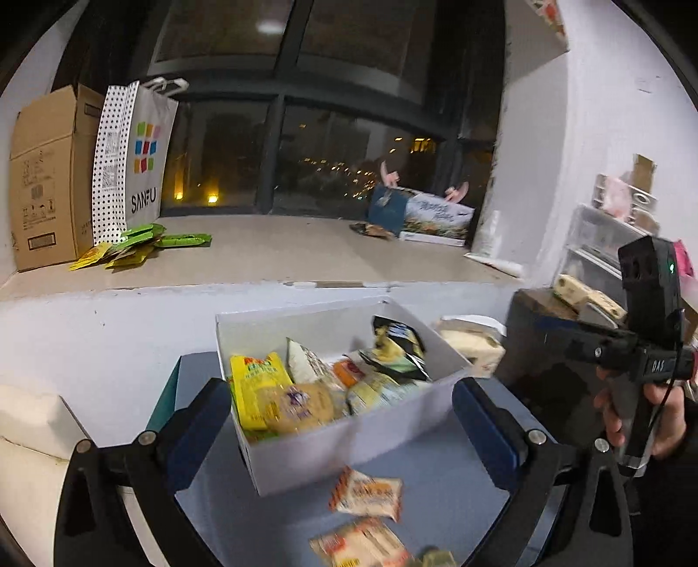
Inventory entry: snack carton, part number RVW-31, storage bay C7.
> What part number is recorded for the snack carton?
The recorded part number is RVW-31.
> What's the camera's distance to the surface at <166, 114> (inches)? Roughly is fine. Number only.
20
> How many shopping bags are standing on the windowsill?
One shopping bag.
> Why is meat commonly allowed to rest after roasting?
Resting allows the juices to redistribute, so that less liquid is lost when the meat is carved.
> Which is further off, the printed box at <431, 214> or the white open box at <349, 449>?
printed box
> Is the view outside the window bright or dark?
It is dark.
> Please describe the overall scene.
An open white box filled with packaged items rests on a blue-grey surface in front of a windowsill, with a few more packets lying nearby. A shopping bag and boxes stand on the sill, and lights are visible through the window. On the right, a person's hand holds a black device.
